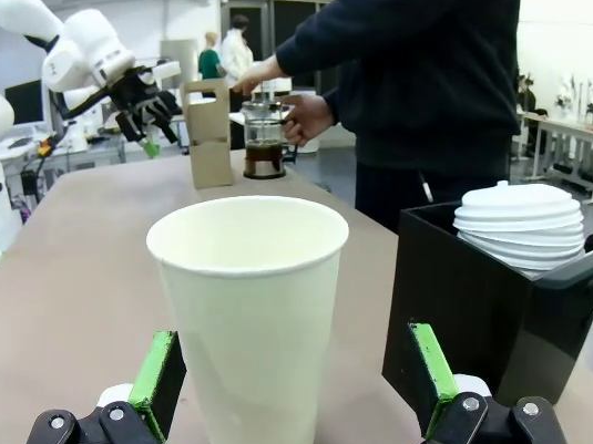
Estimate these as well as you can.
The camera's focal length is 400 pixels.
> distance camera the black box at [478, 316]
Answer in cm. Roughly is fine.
approximately 20 centimeters
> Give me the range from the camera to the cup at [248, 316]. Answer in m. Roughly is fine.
approximately 0.14 meters
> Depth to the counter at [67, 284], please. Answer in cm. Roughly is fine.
approximately 45 centimeters
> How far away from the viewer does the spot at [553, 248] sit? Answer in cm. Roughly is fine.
approximately 19 centimeters
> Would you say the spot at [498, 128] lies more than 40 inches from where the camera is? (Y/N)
N
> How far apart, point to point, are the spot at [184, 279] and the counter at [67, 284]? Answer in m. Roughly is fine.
approximately 0.40 meters
